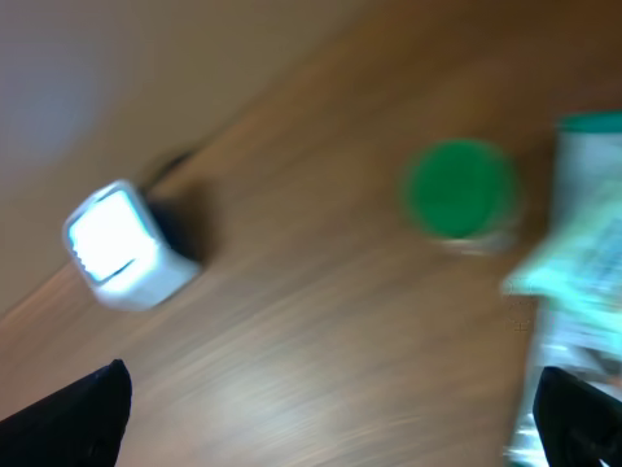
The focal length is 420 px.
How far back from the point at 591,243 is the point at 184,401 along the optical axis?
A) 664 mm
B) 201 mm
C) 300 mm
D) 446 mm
B)

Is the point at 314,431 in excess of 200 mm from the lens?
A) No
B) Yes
B)

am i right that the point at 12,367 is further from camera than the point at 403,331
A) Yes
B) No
A)

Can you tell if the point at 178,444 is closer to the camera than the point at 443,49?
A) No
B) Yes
A)

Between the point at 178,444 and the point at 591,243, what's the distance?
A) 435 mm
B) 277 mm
A)

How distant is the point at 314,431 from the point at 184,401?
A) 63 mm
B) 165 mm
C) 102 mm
B)

